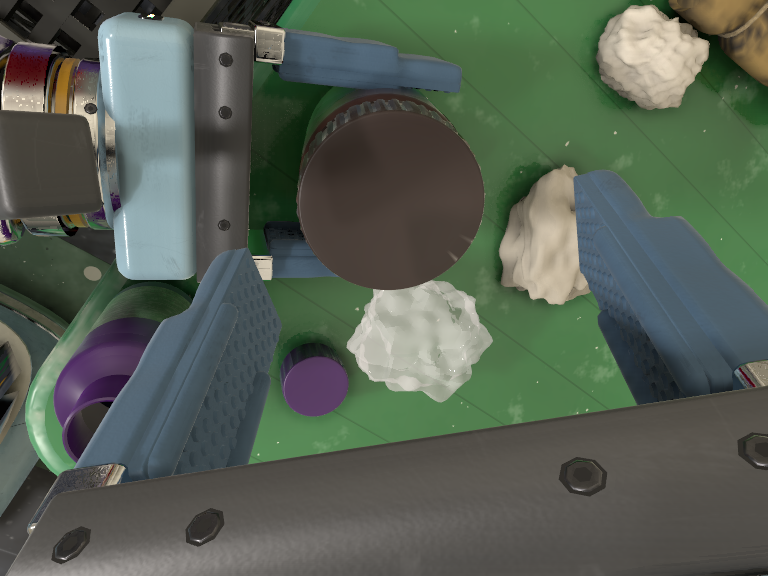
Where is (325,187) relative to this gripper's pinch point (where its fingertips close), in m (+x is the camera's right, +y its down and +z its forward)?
(-0.029, -0.026, 0.038)

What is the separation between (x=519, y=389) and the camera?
38.1 centimetres

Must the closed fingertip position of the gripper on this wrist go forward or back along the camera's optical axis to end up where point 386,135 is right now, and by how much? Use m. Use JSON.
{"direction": "forward", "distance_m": 0.032}

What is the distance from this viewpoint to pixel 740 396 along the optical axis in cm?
6.1

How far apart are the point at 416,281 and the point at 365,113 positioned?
0.065 m

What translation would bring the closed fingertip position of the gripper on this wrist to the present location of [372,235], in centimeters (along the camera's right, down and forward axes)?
(-1.3, -1.0, 4.8)

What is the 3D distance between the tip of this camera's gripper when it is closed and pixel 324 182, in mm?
55

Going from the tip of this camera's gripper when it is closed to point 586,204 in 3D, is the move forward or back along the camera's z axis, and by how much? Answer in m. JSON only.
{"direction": "back", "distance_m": 0.023}

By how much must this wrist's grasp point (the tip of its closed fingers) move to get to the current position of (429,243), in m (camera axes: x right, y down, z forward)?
(0.008, -0.008, 0.051)

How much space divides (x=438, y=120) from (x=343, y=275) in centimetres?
6.5

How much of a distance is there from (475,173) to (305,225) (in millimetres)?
63

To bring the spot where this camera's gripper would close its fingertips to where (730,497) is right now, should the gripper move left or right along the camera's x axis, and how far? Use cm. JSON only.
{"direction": "right", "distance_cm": 2.4}

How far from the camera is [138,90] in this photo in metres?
0.187

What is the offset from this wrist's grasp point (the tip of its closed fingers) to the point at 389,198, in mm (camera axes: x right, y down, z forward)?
(-6, -23, 42)

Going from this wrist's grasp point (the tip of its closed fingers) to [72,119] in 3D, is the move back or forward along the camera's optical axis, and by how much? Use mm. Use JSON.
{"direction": "back", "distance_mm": 21}

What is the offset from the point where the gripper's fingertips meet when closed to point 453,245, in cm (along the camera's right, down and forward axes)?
(1.7, -0.7, 5.3)

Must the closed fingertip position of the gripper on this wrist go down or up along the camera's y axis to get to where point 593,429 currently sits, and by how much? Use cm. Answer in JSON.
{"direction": "down", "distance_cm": 2.5}

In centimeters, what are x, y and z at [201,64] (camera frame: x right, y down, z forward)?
(-6.3, -7.7, 19.0)

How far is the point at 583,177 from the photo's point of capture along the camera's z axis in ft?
0.447

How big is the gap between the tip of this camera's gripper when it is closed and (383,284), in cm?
5.9
